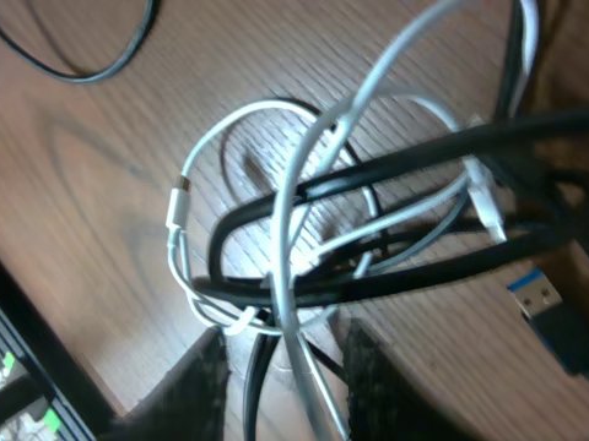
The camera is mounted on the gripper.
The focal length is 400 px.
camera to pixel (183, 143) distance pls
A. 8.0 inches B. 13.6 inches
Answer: A
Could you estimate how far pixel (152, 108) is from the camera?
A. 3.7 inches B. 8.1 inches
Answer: B
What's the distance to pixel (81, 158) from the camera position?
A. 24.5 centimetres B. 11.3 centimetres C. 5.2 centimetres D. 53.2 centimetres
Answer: A
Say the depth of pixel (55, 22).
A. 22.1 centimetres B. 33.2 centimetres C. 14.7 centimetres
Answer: A
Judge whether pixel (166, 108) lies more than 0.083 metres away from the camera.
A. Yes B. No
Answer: A
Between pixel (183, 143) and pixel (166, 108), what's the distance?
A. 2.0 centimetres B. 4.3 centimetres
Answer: A
